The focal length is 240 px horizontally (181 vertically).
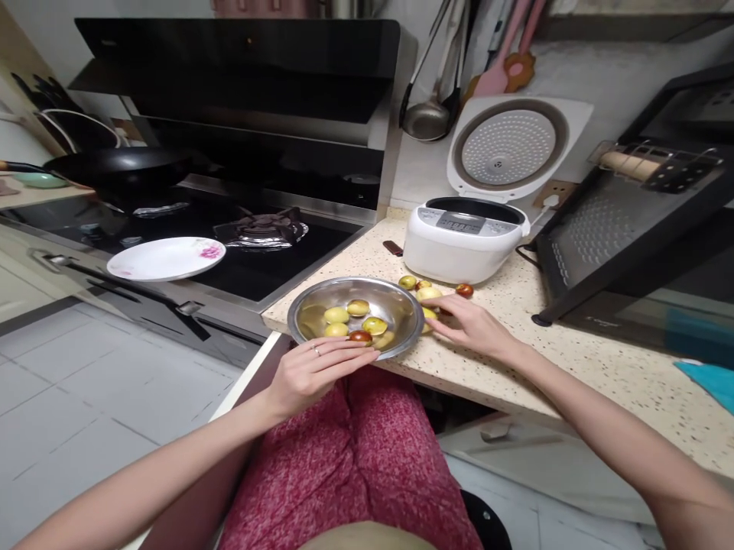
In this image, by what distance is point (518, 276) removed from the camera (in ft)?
1.866

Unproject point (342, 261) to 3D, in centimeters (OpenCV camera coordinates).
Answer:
(-5.7, -4.1, 57.0)

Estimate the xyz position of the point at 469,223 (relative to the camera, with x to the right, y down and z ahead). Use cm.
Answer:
(17.8, -11.7, 40.5)

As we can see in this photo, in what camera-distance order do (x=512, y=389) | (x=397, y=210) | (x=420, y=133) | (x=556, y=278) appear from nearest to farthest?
(x=512, y=389) → (x=556, y=278) → (x=420, y=133) → (x=397, y=210)

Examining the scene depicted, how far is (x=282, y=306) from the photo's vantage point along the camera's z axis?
1.449 feet

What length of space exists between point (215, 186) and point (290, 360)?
3.861 feet

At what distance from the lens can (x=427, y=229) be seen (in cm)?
41.7

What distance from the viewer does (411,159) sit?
66.6cm

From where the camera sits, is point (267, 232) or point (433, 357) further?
point (267, 232)

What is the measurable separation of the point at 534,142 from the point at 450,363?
22.91 inches

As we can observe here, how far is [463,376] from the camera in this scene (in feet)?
1.114

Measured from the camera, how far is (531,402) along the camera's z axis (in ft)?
1.026

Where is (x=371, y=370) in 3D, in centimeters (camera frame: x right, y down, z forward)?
(1.1, 28.7, 54.5)

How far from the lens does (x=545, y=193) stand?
58.5 centimetres

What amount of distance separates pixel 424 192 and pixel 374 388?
28.57 inches

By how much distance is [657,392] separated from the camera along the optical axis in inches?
13.35

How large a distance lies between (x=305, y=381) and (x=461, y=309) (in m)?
0.226

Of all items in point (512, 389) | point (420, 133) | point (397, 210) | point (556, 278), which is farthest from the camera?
point (397, 210)

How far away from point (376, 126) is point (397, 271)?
0.443 m

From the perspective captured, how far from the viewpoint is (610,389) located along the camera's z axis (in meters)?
0.338

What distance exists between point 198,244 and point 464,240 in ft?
1.899

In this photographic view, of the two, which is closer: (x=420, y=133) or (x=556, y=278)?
(x=556, y=278)
